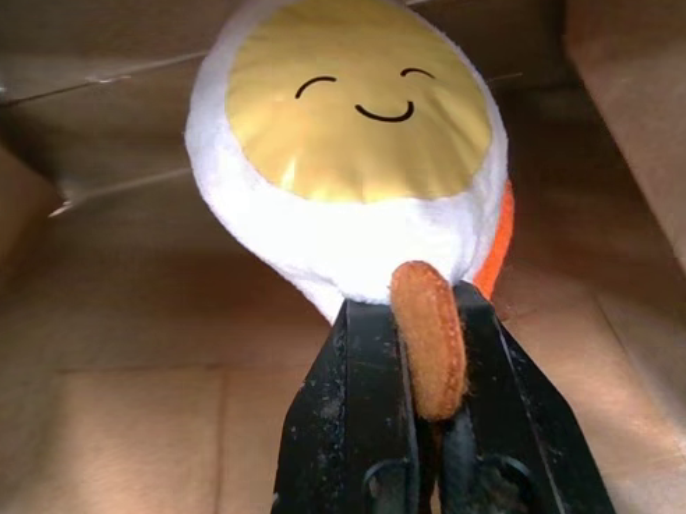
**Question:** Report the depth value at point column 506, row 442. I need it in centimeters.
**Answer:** Its depth is about 6.3 cm.

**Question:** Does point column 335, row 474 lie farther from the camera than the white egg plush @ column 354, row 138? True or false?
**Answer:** False

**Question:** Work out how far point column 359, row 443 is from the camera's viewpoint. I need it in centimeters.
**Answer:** 6.3 cm from the camera.

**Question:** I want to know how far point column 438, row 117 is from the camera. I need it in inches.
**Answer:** Depth: 4.0 in.

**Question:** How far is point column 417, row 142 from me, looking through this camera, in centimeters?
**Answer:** Somewhere near 9.5 cm.

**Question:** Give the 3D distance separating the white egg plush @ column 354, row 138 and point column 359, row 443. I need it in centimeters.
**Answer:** It's about 5.2 cm.

